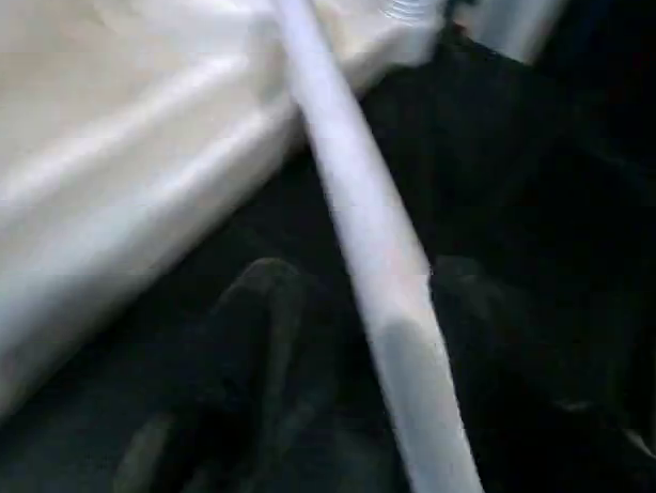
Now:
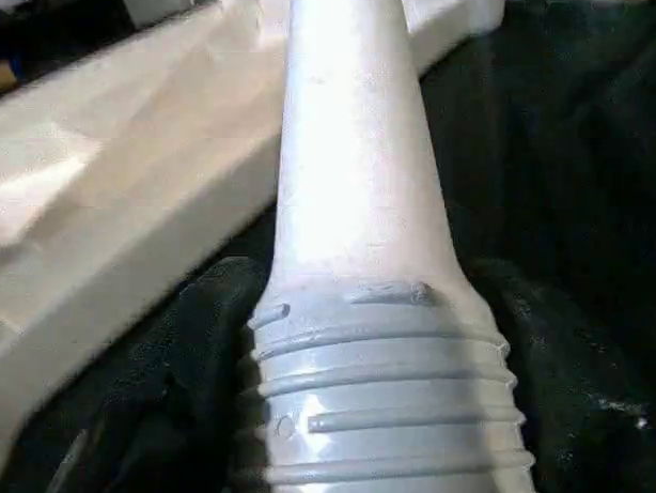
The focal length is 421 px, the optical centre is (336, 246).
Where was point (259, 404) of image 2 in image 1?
moved
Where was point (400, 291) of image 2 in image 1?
moved
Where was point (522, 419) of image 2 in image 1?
moved
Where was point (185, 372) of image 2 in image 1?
on the gripper
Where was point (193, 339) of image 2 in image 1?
on the gripper
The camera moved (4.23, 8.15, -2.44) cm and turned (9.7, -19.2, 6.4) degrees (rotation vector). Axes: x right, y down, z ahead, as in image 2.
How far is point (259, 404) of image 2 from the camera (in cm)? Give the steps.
Match in image 1: it moved, so can't triangulate
Estimated depth ≈ 6.7 cm
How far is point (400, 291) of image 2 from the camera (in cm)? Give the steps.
Match in image 1: it moved, so can't triangulate
Estimated depth ≈ 6.6 cm
